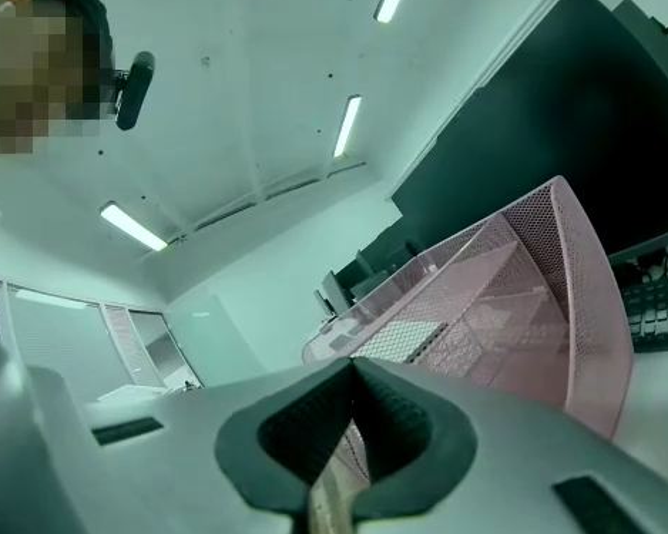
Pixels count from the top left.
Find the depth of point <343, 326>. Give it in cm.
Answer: Around 36.5 cm.
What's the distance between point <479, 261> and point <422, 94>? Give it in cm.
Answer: About 361.1 cm, straight-line.
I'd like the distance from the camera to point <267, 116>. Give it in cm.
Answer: I'd estimate 238.0 cm.
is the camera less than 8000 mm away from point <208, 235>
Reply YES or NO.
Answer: YES
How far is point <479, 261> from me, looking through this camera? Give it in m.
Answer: Around 0.204 m.
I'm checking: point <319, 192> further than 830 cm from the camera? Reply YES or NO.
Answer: NO
